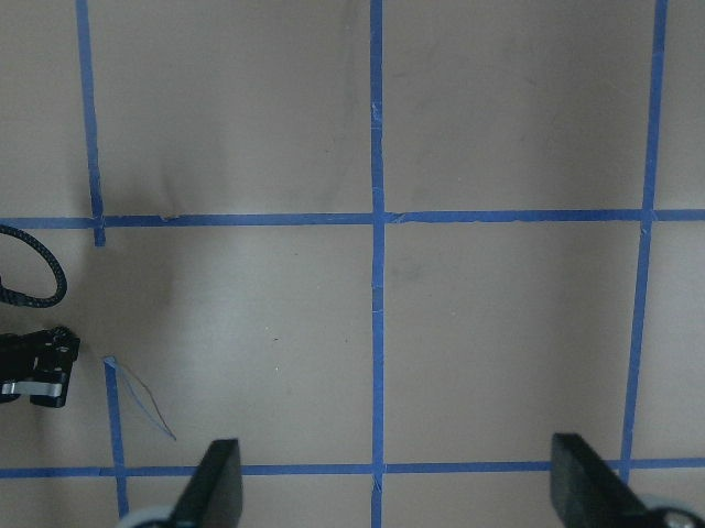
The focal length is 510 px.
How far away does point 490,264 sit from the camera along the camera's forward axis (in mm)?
460

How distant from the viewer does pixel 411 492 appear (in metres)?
0.495

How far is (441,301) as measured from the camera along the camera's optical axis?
0.465 metres

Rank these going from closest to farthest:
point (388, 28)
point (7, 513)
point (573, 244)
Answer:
point (388, 28), point (573, 244), point (7, 513)

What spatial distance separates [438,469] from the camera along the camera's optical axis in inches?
19.35

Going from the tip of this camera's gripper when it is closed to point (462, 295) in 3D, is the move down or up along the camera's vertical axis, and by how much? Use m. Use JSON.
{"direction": "up", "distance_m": 0.029}

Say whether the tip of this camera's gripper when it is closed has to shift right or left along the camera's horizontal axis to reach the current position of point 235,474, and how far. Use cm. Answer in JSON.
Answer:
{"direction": "left", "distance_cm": 4.4}

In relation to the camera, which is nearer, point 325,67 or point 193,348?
point 325,67

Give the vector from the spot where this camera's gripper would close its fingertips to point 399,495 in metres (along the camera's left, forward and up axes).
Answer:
(-0.031, 0.336, -0.167)

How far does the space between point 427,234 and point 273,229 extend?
13.7 cm

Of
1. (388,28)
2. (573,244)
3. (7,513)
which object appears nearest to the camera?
(388,28)

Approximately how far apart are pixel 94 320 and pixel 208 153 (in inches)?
7.29

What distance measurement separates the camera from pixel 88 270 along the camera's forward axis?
1.497ft

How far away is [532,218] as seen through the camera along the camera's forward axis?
17.84 inches

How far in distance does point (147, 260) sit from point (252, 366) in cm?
13.5

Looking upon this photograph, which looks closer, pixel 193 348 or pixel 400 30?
pixel 400 30

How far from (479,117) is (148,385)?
0.384 meters

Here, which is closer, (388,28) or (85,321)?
(388,28)

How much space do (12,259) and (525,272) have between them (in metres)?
0.459

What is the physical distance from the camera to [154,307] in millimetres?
463

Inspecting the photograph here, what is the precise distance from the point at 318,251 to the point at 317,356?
98mm

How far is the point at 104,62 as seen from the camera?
0.428 meters

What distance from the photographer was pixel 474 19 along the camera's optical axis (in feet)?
1.395

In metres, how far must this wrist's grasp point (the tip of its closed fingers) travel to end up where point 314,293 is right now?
0.307

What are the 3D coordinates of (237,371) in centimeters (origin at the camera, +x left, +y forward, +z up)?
(10.8, 47.4, -9.9)

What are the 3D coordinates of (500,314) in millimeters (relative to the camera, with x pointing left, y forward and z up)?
(-133, 467, -46)

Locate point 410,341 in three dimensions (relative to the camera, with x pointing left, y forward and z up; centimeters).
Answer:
(-5.1, 47.1, -7.1)
